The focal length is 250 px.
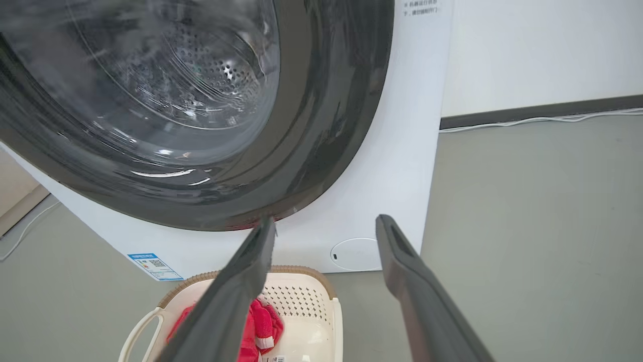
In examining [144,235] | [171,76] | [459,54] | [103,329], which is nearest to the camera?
[171,76]

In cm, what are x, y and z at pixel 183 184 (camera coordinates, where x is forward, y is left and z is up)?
(36.0, 20.4, 2.3)

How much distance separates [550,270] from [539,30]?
24.81 inches

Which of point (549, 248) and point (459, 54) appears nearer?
point (549, 248)

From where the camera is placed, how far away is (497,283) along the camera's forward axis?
0.493 metres

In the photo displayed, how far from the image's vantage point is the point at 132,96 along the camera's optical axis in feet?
1.072

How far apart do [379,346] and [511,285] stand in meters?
0.292

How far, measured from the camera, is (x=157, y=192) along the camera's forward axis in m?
0.366

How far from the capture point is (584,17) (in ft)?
1.995

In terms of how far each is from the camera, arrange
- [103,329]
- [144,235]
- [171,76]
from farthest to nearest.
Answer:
[103,329] → [144,235] → [171,76]

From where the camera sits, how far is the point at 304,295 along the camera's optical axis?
0.442 metres

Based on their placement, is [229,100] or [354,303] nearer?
[229,100]

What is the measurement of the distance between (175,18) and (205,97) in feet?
0.287

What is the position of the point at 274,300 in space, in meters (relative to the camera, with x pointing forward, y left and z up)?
(0.471, 0.092, -0.191)

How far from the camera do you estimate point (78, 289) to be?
2.289 ft

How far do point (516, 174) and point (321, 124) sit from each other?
2.255 feet

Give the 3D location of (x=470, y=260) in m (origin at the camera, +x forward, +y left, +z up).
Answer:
(0.541, -0.325, -0.132)

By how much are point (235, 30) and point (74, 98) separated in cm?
24.4

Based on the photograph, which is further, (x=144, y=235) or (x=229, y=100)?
(x=144, y=235)

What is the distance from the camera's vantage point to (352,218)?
1.463 ft

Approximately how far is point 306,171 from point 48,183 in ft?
1.500

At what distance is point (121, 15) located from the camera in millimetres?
264

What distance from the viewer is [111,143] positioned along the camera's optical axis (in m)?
0.344
